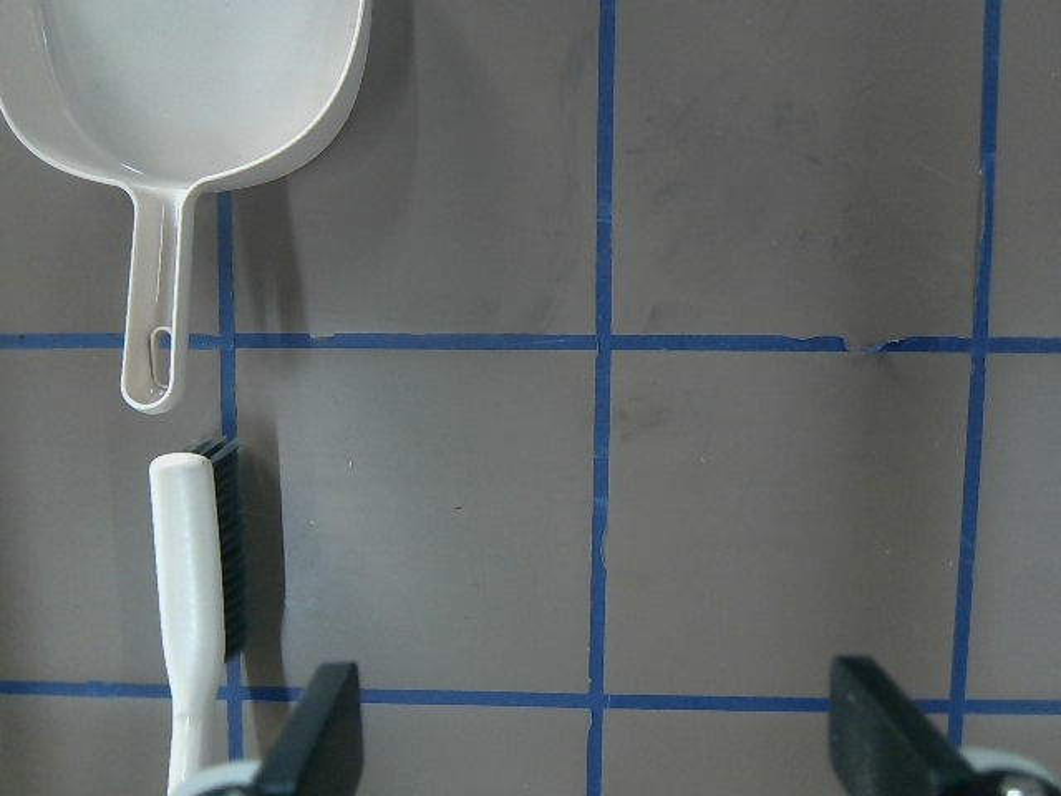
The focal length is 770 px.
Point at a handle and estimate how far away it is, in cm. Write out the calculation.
Position in the image: (163, 214)
Endpoints: (151, 413), (163, 190)
Apparent span = sqrt((163 - 151)**2 + (413 - 190)**2) = 223 px
True span ~ 12.5 cm
Distance = focal length * true span / apparent span = 770 * 12.5 / 223 = 43.2 cm
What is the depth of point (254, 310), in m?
0.495
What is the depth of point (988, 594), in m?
0.498
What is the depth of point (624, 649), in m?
0.508
